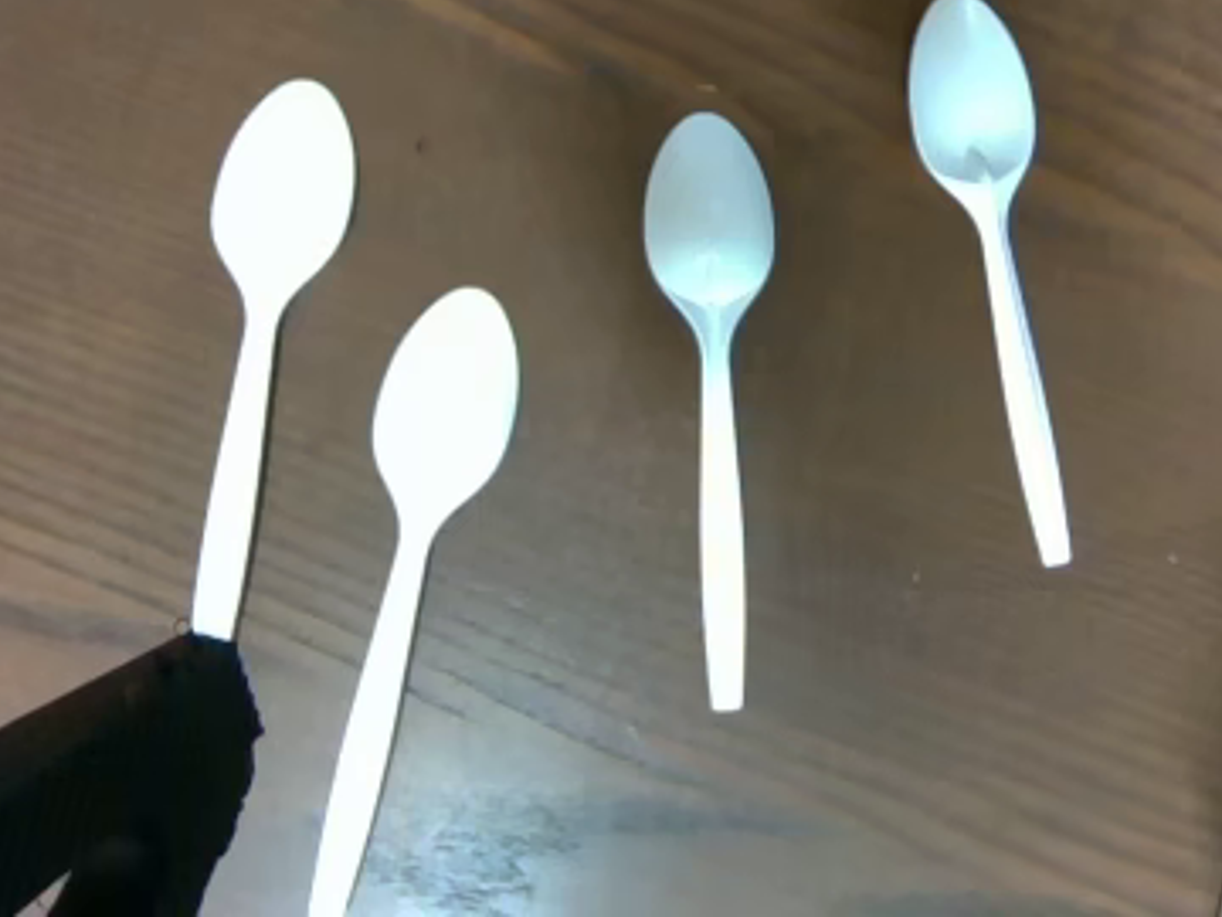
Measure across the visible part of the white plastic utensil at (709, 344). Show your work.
True size ≈ 16.1 cm
Edges: (709, 113), (709, 680)
Size in the image = 680 − 113 = 567 px
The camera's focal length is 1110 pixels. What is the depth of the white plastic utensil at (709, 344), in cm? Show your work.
Distance = focal length × true size ÷ size in the image = 1110 × 16.1 ÷ 567 = 31.5 cm
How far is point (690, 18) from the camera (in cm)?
33.2
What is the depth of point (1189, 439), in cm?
32.7
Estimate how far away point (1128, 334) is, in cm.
33.0
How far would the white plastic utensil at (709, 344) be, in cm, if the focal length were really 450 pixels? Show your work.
Distance = focal length × true size ÷ size in the image = 450 × 16.1 ÷ 567 = 12.8 cm
